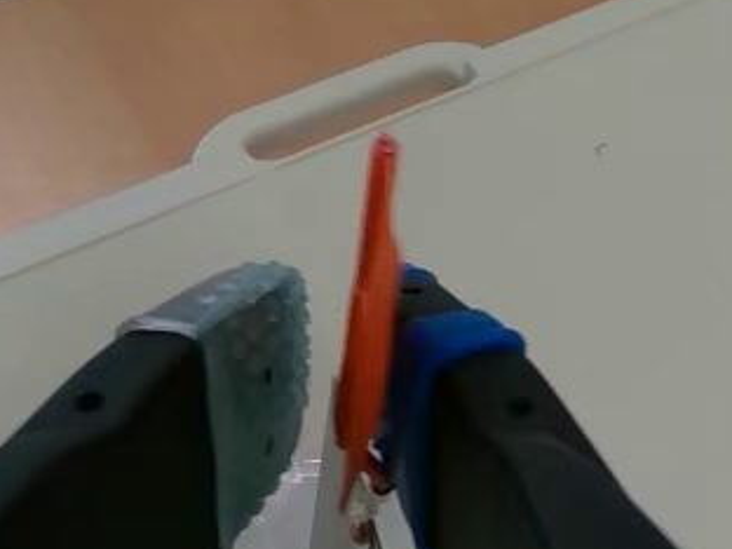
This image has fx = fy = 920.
Query: From this vantage point, how far off is the spot at pixel 613,163? In cm, please. Roughly is fine. Number only.
Result: 36
Query: Along the viewing direction, how far away is the spot at pixel 238,102? In cm, please. Roughly is fine. Number only.
Result: 70
Query: Report the depth value at the spot at pixel 432,364. In cm, please. Roughly is fine. Number only.
Result: 10
Query: Is the spot at pixel 144,19 or is the spot at pixel 592,355 the farther one from the camera?
Result: spot at pixel 144,19
